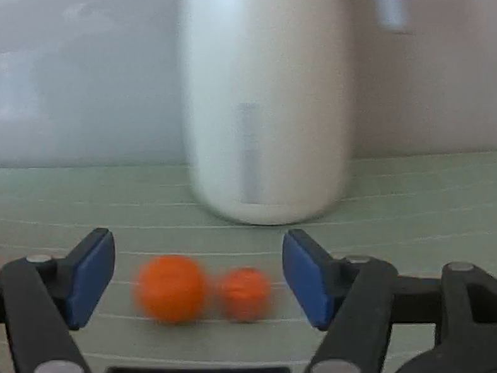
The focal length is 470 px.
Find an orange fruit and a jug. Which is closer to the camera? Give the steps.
Orange fruit: at (169, 290), depth ≈ 24.9 cm
Jug: at (267, 88), depth ≈ 31.3 cm
Depths: 24.9 < 31.3
Answer: orange fruit
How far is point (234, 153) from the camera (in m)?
0.33
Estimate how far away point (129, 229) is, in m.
0.37
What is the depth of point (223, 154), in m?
0.34
